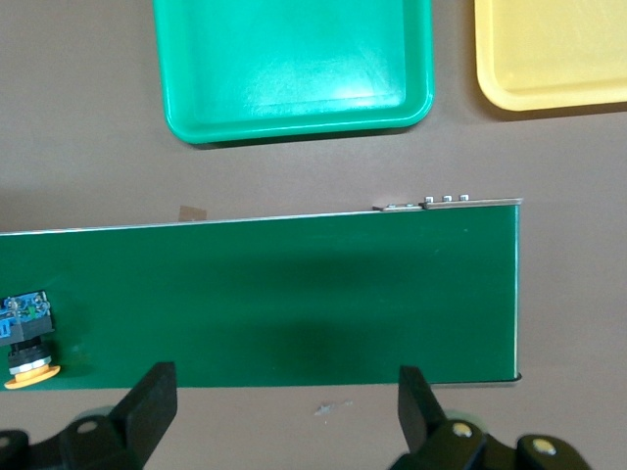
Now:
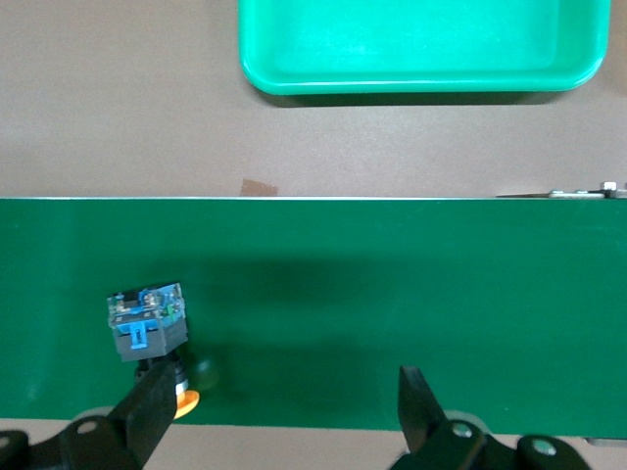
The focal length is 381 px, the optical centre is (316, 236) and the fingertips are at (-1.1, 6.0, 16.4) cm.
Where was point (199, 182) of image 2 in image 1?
[147, 210]
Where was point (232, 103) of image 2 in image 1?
[167, 149]
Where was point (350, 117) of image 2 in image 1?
[256, 153]
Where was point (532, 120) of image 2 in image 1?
[393, 147]
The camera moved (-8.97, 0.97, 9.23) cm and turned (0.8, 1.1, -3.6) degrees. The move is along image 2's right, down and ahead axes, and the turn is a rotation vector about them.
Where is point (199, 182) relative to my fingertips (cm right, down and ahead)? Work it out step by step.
Same point in image 1: (147, 210)
Lens distortion: small
Without the rotation = (147, 210) rotated by (-0.8, -1.1, 3.6) degrees = (140, 204)
Disparity in x = 140 − 199 = -59 px
Pixels from centre = 140 − 316 = -176 px
Depth = (focal length × move right − pixels from centre × move ahead) / disparity = (381 × (-8.97) − (-176) × 9.23) / (-59) = (-3417.57 − (-1624.48)) / (-59) = -1793.09 / (-59) = 30.4 cm
Right of the camera = (x − centre x) × depth / focal length = (199 − 316) × 30.4 / 381 = -9.3 cm
Down from the camera = (y − centre y) × depth / focal length = (182 − 236) × 30.4 / 381 = -4.3 cm
From the fingertips = (right, down, depth) − fingertips = (-9.3, -4.3, 30.4) − (-1.1, 6.0, 16.4) = (-8.2, -10.3, 14.0) cm
If I closed now, would that point be between the fingertips? no
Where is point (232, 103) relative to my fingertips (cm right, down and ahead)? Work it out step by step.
Same point in image 1: (167, 149)
Lens distortion: small
Without the rotation = (167, 149) rotated by (-0.8, -1.1, 3.6) degrees = (165, 144)
Disparity in x = 165 − 232 = -67 px
Pixels from centre = 165 − 316 = -151 px
Depth = (focal length × move right − pixels from centre × move ahead) / disparity = (381 × (-8.97) − (-151) × 9.23) / (-67) = (-3417.57 − (-1393.73)) / (-67) = -2023.84 / (-67) = 30.2 cm
Right of the camera = (x − centre x) × depth / focal length = (232 − 316) × 30.2 / 381 = -6.7 cm
Down from the camera = (y − centre y) × depth / focal length = (103 − 236) × 30.2 / 381 = -10.5 cm
From the fingertips = (right, down, depth) − fingertips = (-6.7, -10.5, 30.2) − (-1.1, 6.0, 16.4) = (-5.6, -16.5, 13.8) cm
If I closed now, would that point be between the fingertips? no
